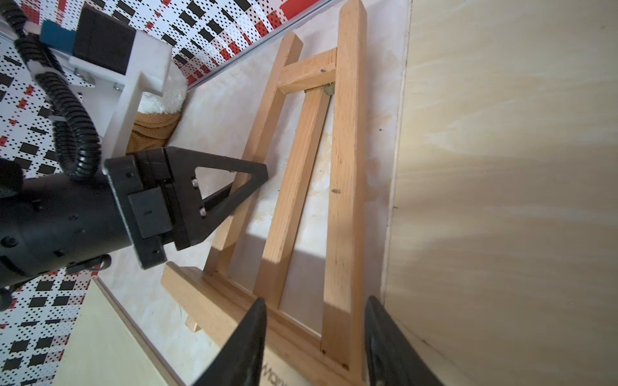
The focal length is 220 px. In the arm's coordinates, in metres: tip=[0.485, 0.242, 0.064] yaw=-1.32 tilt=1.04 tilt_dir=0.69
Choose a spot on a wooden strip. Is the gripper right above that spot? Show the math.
Wooden strip: at (293, 193)
Where the gripper would land: (340, 311)
Error right in the image ≈ -0.042 m
Error up in the image ≈ 0.076 m
Image right, in the arm's axes = (cos(yaw), sin(yaw)) = (cos(-1.32), sin(-1.32)) = (0.248, -0.969)
Image up, in the arm's axes = (-sin(yaw), cos(yaw)) = (0.969, 0.248)
Move = error right · image right + error up · image up = -0.042 · (0.248, -0.969) + 0.076 · (0.969, 0.248) = (0.063, 0.060) m
Target = tip + move = (0.485, 0.242) + (0.063, 0.060) = (0.548, 0.302) m
Distance to move = √(0.063² + 0.060²) = 0.087 m
Lined up (within 0.02 m)? 0.087 ≥ 0.02, so no
